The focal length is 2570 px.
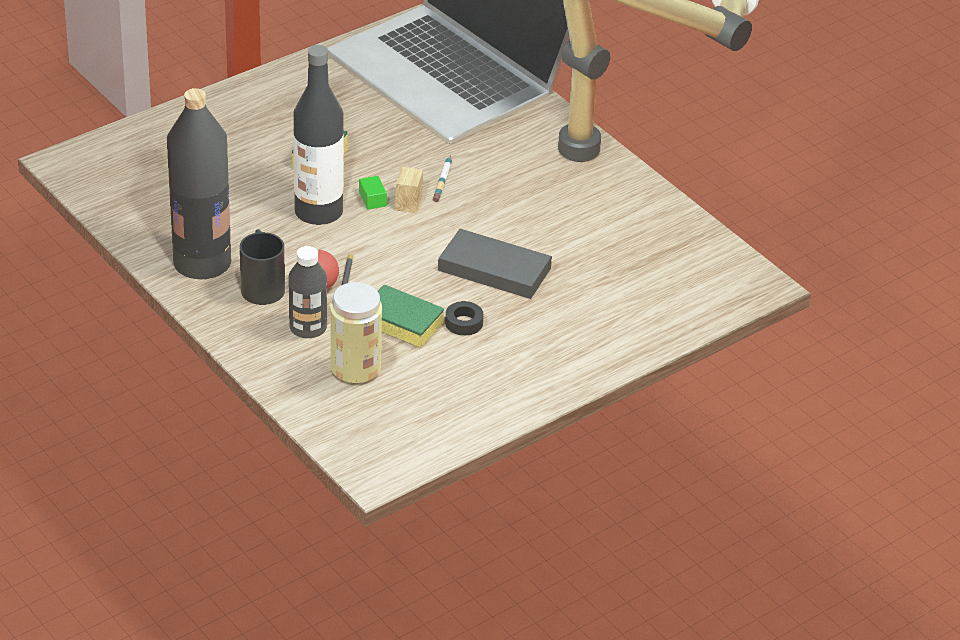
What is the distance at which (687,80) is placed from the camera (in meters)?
5.766

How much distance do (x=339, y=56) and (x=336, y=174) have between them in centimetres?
43.2

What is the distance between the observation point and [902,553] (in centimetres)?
466.8

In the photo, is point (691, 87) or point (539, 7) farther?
point (691, 87)

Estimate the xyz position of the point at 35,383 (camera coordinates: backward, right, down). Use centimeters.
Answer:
(-492.8, -85.3, 12.2)

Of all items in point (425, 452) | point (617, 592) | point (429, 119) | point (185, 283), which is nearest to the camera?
point (425, 452)

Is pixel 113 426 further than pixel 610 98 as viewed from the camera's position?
No

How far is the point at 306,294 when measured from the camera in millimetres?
3727

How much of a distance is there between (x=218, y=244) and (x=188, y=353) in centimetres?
119.1

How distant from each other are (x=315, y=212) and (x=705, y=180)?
1.693 metres

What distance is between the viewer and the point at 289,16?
5.900m

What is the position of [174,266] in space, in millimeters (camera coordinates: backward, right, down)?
(-3895, -463, -81)

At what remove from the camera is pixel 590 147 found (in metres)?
4.113

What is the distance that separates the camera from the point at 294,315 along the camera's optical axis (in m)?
3.763

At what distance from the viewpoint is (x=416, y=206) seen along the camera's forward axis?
13.145 ft

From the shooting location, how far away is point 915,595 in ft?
15.058

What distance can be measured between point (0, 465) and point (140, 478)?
10.32 inches
